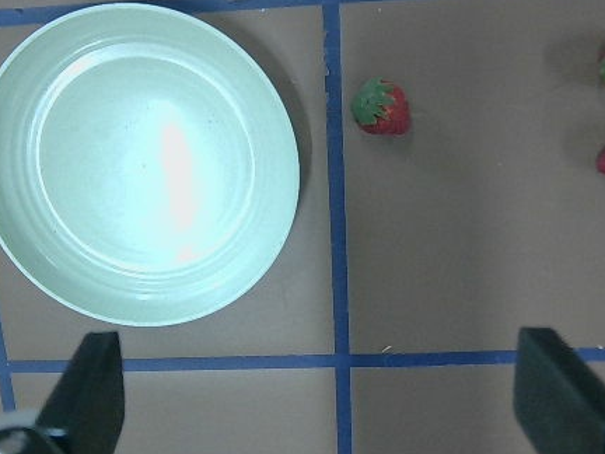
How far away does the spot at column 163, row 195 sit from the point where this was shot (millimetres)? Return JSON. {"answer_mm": 408}
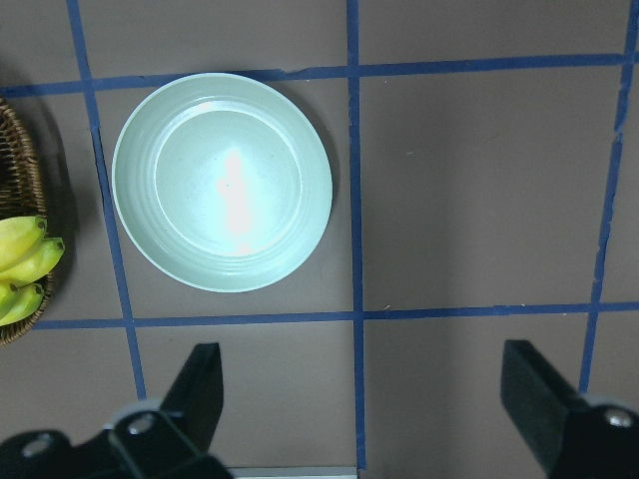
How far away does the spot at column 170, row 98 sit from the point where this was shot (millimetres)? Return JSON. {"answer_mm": 401}
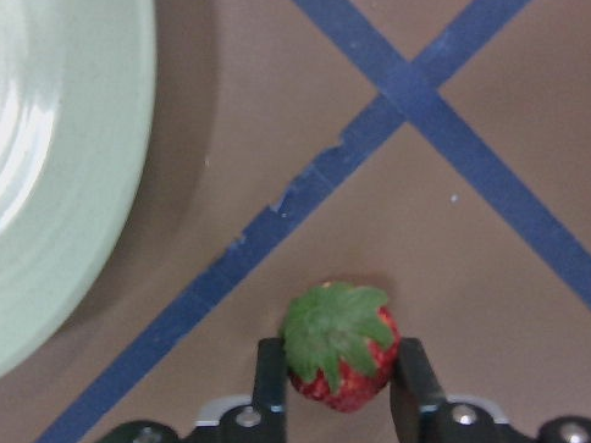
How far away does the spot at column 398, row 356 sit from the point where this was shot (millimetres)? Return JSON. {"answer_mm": 145}
